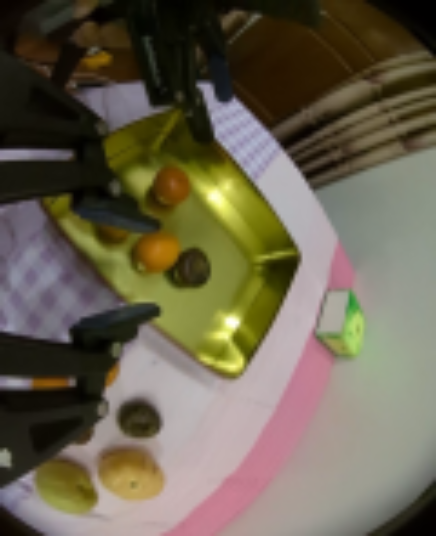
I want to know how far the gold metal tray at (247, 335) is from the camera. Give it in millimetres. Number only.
208

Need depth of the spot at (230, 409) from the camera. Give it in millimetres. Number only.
216

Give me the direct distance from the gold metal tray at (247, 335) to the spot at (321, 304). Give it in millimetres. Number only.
229

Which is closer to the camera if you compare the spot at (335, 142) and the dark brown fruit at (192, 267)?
dark brown fruit at (192, 267)

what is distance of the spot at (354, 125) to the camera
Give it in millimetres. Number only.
600

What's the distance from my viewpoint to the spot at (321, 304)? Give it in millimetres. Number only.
352

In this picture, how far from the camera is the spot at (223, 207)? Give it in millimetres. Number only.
248

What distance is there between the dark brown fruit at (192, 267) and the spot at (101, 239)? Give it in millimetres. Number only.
89

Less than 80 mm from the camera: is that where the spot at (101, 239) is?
no

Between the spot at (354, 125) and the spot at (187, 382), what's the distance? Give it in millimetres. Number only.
1118

